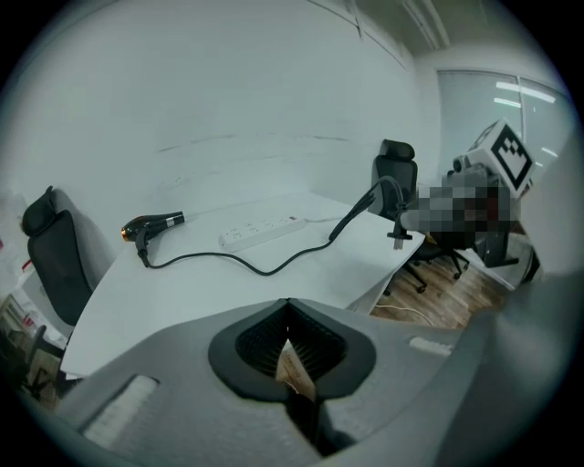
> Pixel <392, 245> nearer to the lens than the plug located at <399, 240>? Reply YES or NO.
NO
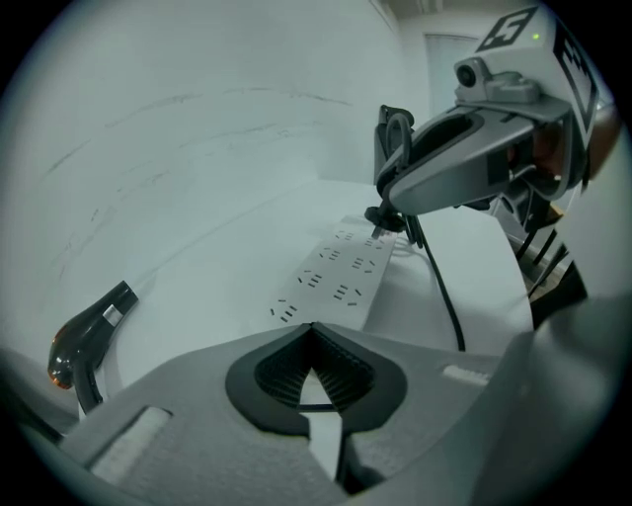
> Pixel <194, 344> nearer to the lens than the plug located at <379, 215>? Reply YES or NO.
NO
